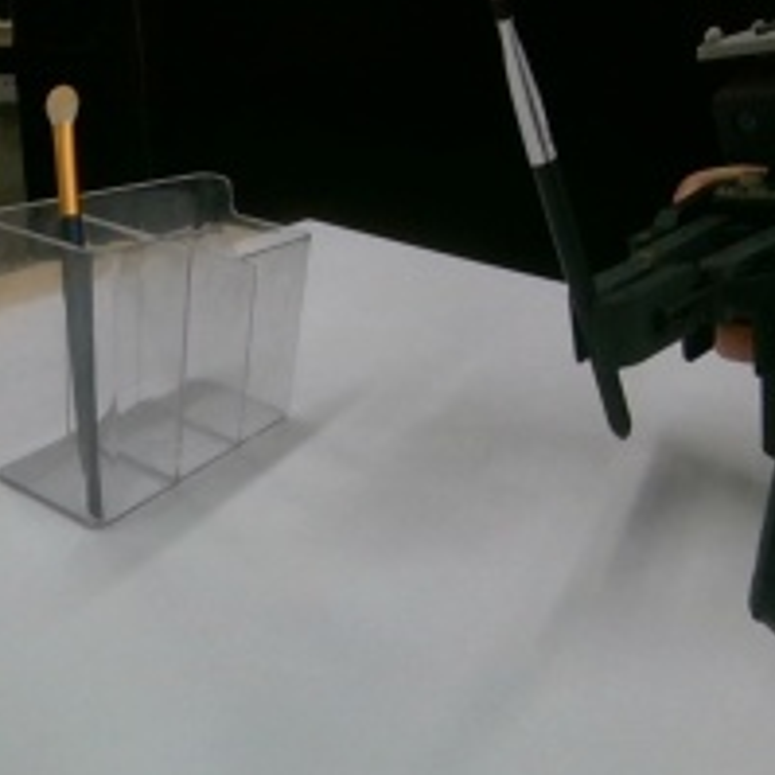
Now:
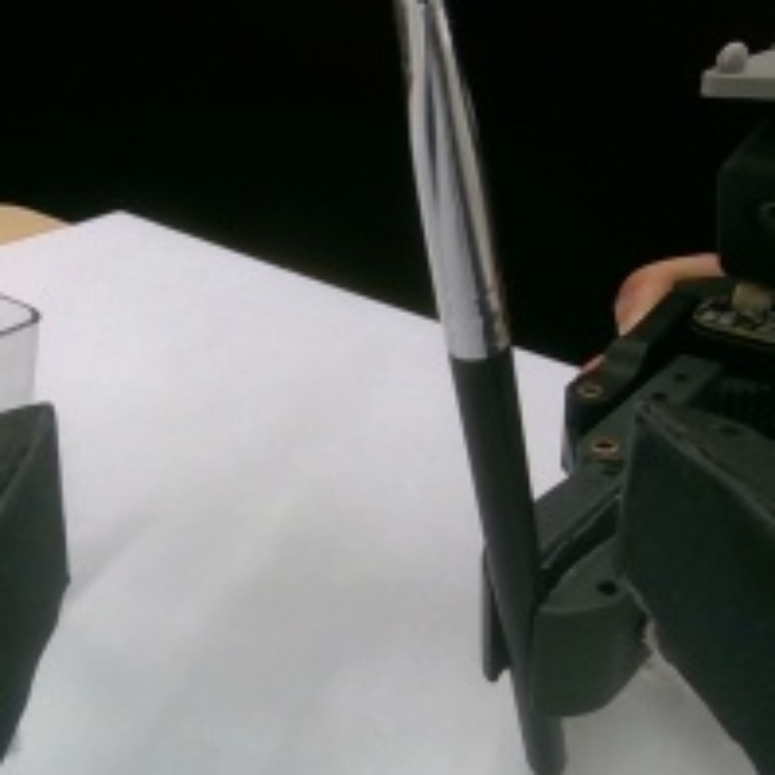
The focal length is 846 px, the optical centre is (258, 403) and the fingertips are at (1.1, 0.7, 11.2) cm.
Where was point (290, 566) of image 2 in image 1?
[460, 414]
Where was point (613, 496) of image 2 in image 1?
[644, 267]
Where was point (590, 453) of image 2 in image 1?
[632, 260]
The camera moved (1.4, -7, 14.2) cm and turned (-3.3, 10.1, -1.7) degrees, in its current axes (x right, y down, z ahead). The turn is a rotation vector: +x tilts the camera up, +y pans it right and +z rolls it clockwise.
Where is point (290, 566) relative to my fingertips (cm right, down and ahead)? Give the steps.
Same point in image 1: (460, 414)
Lens distortion: small
Corrected for the turn = (460, 414) rotated by (3.3, -10.1, 1.7) degrees = (308, 369)
Shift in y = 369 − 566 = -197 px
Pixels from centre = 369 − 403 = -34 px
Depth = (focal length × move down − pixels from centre × move ahead) ÷ shift = (846 × (-7) − (-34) × 14.2) ÷ (-197) = (-5922 − (-482.8)) ÷ (-197) = -5439.2 ÷ (-197) = 27.6 cm
Right of the camera = (x − centre x) × depth ÷ focal length = (290 − 258) × 27.6 ÷ 846 = 1.0 cm
Down from the camera = (y − centre y) × depth ÷ focal length = (566 − 403) × 27.6 ÷ 846 = 5.3 cm
Offset = (right, down, depth) − fingertips = (1.0, 5.3, 27.6) − (1.1, 0.7, 11.2) = (-0.1, 4.6, 16.4) cm
Is that point where the fingertips would close? no
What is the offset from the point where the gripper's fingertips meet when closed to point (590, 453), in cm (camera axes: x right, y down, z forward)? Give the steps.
Same point in image 1: (632, 260)
Lens distortion: small
Corrected for the turn = (632, 260) rotated by (3.3, -10.1, 1.7) degrees = (472, 228)
Shift in y = 228 − 453 = -225 px
Pixels from centre = 228 − 403 = -175 px
Depth = (focal length × move down − pixels from centre × move ahead) ÷ shift = (846 × (-7) − (-175) × 14.2) ÷ (-225) = (-5922 − (-2485)) ÷ (-225) = -3437 ÷ (-225) = 15.3 cm
Right of the camera = (x − centre x) × depth ÷ focal length = (590 − 258) × 15.3 ÷ 846 = 6.0 cm
Down from the camera = (y − centre y) × depth ÷ focal length = (453 − 403) × 15.3 ÷ 846 = 0.9 cm
Offset = (right, down, depth) − fingertips = (6.0, 0.9, 15.3) − (1.1, 0.7, 11.2) = (4.9, 0.2, 4.1) cm
Is that point where the fingertips would close? no
